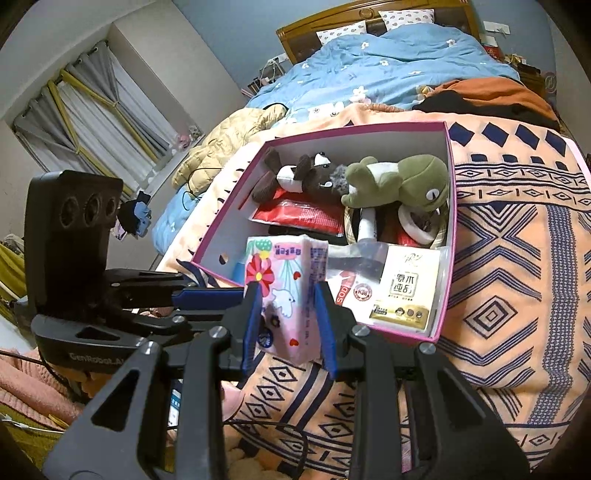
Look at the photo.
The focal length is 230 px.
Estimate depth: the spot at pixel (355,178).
22.4 cm from the camera.
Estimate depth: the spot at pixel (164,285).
15.2 cm from the camera.
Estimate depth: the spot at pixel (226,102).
237.9 cm from the camera.
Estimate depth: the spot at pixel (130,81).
172.0 cm from the camera.
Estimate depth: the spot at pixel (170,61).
170.2 cm from the camera.
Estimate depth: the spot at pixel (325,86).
106.2 cm from the camera.
